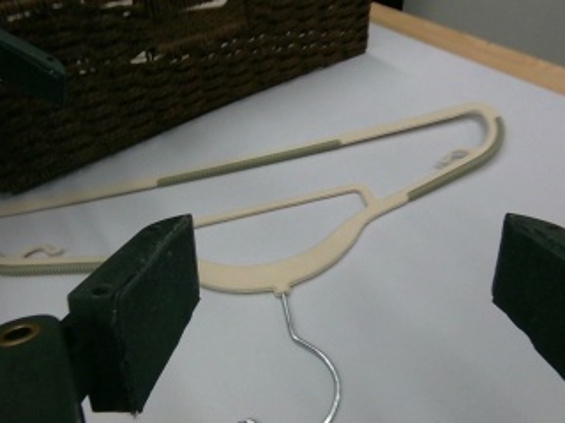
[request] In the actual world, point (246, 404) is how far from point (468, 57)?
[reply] Somewhere around 16.9 inches.
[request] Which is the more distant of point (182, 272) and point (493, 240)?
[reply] point (493, 240)
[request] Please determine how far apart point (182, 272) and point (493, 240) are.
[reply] Close to 8.2 inches.
